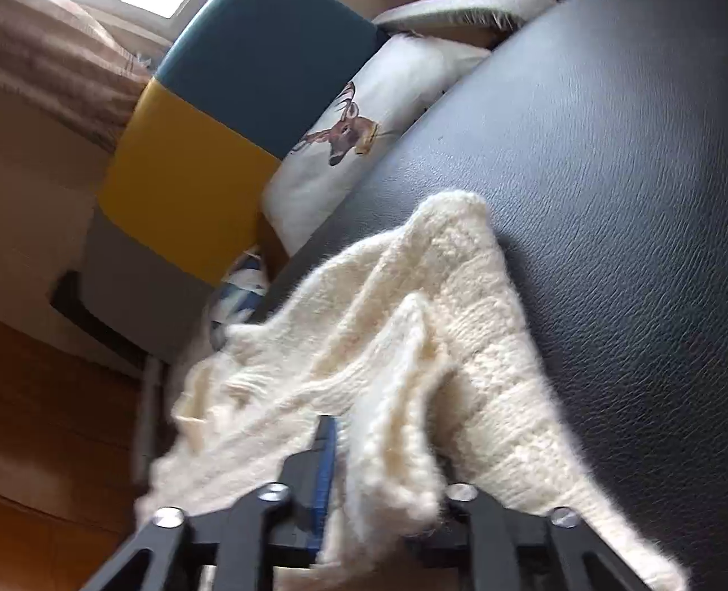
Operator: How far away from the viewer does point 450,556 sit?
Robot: 58 mm
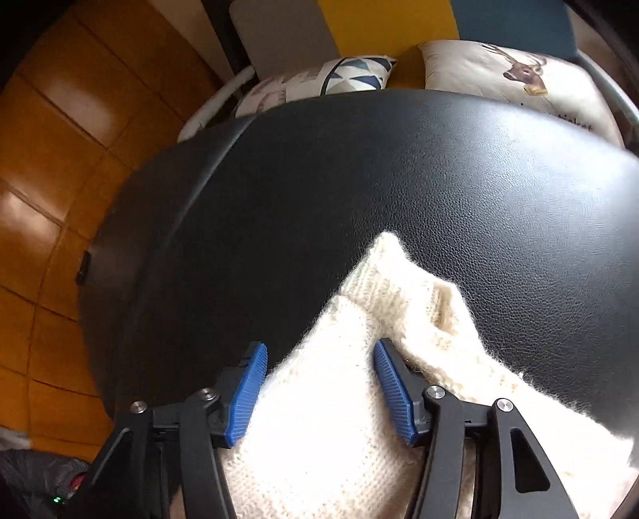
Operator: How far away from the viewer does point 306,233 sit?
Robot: 191 mm
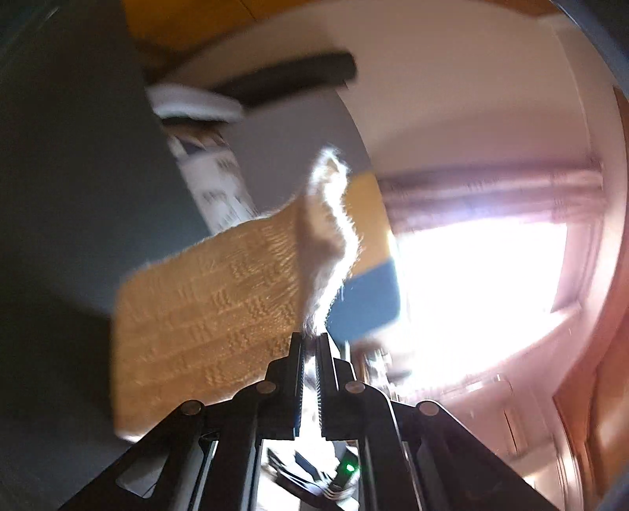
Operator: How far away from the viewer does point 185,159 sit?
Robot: 482 mm
